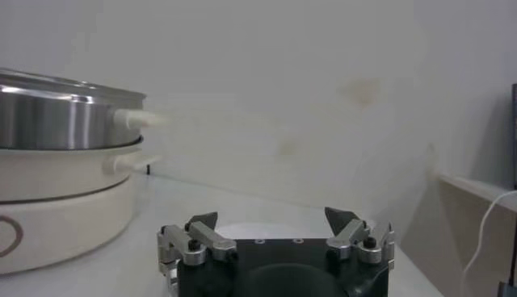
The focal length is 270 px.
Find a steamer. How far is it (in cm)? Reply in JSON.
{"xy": [61, 166], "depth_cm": 29.4}
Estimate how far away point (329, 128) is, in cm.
68.0
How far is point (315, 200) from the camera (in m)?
0.71
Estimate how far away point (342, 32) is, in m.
0.64
